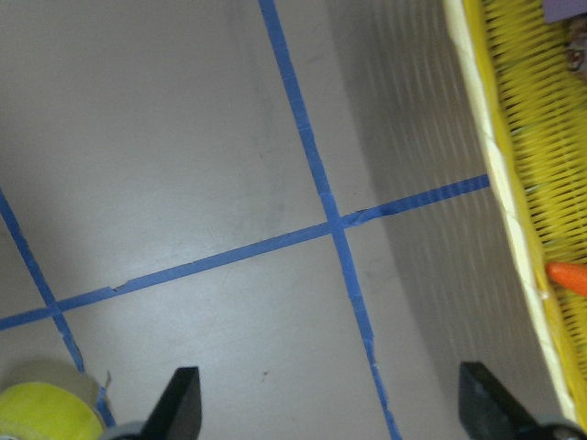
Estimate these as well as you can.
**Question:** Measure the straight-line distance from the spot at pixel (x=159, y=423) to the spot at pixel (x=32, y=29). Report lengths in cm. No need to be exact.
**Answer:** Approx. 30 centimeters.

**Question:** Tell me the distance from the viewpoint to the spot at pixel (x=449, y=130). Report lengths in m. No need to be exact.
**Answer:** Approx. 0.30 meters.

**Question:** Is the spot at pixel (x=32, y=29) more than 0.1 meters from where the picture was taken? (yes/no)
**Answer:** Yes.

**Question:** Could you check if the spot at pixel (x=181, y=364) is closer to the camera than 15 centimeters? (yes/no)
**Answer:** No.

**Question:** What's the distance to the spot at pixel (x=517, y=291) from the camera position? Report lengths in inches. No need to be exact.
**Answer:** Approx. 13 inches.

